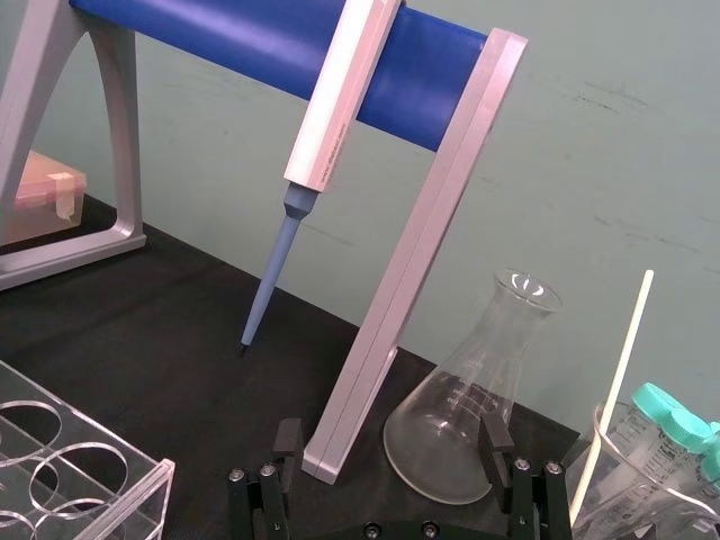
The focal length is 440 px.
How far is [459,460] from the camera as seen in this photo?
0.886ft

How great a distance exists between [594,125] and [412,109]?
40.1cm

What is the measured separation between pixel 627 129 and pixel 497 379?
430 mm

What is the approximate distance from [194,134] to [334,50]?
602 millimetres

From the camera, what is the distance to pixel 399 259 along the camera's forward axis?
24.9 cm

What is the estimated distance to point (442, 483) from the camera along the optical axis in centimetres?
27.9

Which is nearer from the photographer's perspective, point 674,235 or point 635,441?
point 635,441

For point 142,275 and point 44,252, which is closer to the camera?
point 44,252

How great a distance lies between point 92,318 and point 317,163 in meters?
0.23

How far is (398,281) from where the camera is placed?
25.0 cm

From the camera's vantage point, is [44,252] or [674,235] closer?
[44,252]

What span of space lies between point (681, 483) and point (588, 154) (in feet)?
1.39

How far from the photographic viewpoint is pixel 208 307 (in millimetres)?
395

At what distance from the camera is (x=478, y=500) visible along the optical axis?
303 mm

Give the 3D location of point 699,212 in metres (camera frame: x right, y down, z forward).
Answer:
(0.405, -0.079, 0.531)

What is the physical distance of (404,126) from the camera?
24.9 cm

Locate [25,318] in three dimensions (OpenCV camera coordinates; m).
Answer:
(-0.242, 0.030, 0.313)

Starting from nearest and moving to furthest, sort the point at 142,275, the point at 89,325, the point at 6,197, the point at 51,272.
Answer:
the point at 6,197, the point at 89,325, the point at 51,272, the point at 142,275

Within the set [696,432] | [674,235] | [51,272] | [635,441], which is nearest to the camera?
[696,432]

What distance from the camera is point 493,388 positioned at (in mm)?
262

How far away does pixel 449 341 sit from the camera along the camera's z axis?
68.9cm

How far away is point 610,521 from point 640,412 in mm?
65

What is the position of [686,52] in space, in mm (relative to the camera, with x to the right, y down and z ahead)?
(359, -251, 490)
